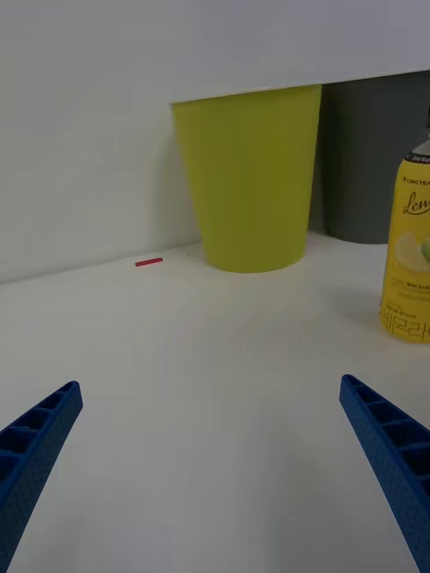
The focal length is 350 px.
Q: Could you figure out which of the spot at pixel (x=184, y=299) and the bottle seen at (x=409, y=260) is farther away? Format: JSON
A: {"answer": "spot at pixel (x=184, y=299)"}
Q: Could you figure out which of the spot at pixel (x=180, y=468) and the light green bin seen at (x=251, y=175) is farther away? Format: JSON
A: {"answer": "light green bin seen at (x=251, y=175)"}
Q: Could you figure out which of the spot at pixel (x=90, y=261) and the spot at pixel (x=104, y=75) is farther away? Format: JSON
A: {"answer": "spot at pixel (x=90, y=261)"}
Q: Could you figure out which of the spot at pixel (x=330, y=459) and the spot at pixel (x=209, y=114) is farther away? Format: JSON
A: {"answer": "spot at pixel (x=209, y=114)"}
